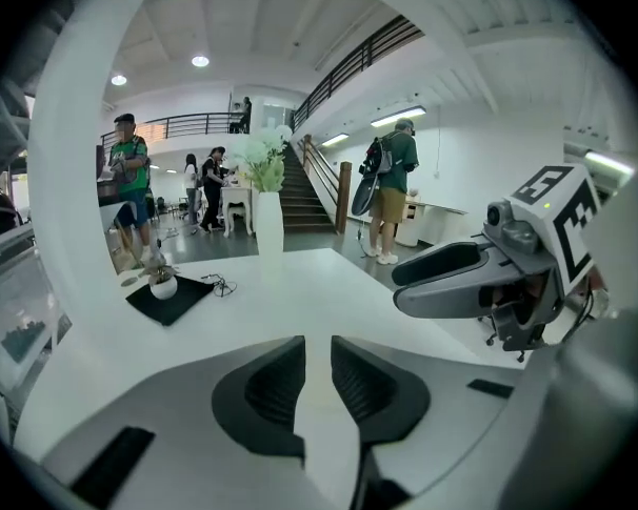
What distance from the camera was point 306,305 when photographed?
1.029 feet

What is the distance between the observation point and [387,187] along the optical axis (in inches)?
61.33

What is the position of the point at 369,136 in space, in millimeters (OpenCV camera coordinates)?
(1165, -2758, 3115)

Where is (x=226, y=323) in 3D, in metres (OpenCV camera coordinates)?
(-0.164, 0.122, 0.246)

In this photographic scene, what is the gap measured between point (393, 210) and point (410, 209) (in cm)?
99.5

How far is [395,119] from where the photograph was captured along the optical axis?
215.7 cm

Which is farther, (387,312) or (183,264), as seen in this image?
(183,264)

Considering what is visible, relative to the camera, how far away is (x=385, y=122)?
236.4 centimetres

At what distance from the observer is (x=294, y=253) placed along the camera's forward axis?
57.2 centimetres

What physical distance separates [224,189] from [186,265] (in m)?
2.19

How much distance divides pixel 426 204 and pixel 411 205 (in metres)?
0.26

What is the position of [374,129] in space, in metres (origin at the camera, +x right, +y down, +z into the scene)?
(1.254, -2.829, 2.961)

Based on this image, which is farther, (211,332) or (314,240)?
(314,240)

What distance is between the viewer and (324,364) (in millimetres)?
195

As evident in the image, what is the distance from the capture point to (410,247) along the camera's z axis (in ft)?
7.93

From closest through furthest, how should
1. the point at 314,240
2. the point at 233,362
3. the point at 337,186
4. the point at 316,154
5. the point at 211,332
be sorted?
the point at 233,362, the point at 211,332, the point at 314,240, the point at 337,186, the point at 316,154

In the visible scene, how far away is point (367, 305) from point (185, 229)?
373.6cm

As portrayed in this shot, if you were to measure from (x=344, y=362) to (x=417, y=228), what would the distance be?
108.75 inches

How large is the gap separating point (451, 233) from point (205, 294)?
2668 millimetres

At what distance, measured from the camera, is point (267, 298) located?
1.070 ft

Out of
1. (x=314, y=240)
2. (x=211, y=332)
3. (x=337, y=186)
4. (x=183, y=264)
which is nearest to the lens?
(x=211, y=332)

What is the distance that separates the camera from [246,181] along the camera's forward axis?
7.262ft

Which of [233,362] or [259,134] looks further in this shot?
[259,134]
